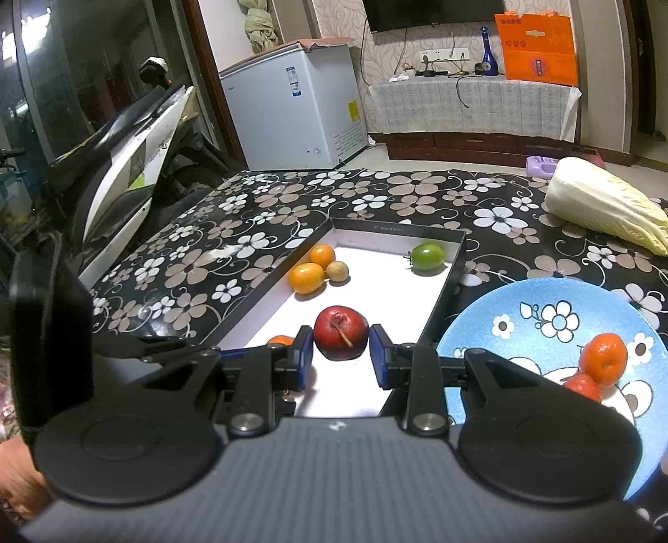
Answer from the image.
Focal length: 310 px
Which one's further back, point column 294, row 181 or the small red fruit at column 585, row 386? Answer in a sentence.
Answer: Point column 294, row 181 sits farther back.
Which one's further back, the red apple at column 341, row 337 or point column 283, row 114? Answer in a sentence.
Answer: Point column 283, row 114 sits farther back.
Which one's further back, point column 586, row 211 or point column 496, row 310? Answer in a sentence.
Answer: Point column 586, row 211 sits farther back.
Which one's further back, the blue plate at column 539, row 293 or point column 125, row 238? Answer in a sentence.
Answer: Point column 125, row 238 sits farther back.
